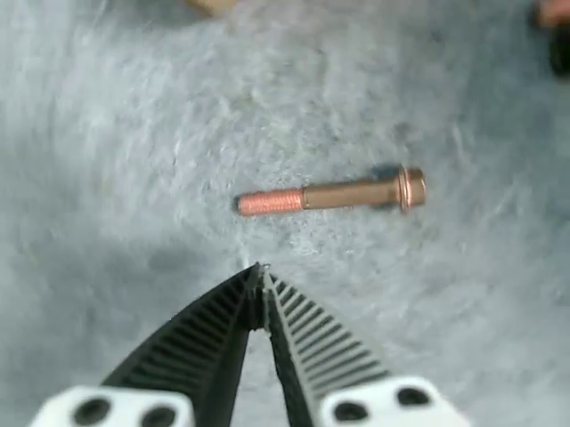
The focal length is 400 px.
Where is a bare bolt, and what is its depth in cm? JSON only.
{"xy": [330, 193], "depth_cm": 16.4}
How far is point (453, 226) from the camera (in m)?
0.16
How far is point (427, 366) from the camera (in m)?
0.18
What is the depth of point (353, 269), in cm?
17.6
